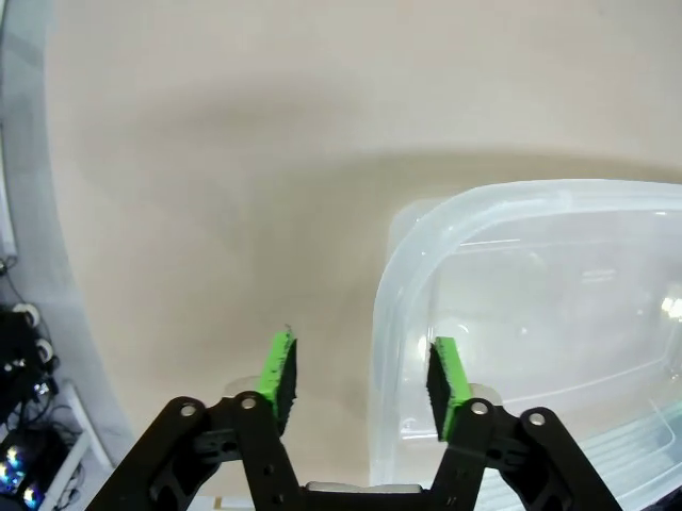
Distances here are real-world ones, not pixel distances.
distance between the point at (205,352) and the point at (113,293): 6.6 centimetres
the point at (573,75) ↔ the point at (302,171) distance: 16.4 centimetres
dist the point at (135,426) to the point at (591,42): 39.2 centimetres
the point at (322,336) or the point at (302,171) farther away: the point at (322,336)
